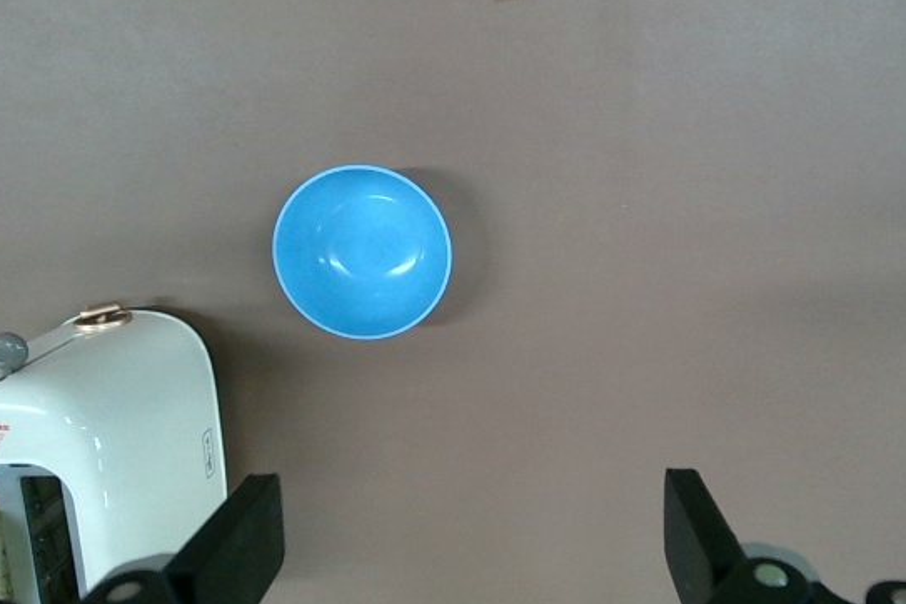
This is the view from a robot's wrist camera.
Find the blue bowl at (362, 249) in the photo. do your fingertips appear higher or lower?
lower

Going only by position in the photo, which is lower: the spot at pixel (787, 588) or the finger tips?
the spot at pixel (787, 588)

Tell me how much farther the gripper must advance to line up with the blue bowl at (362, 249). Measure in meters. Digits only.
0.379

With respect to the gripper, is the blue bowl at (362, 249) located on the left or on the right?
left

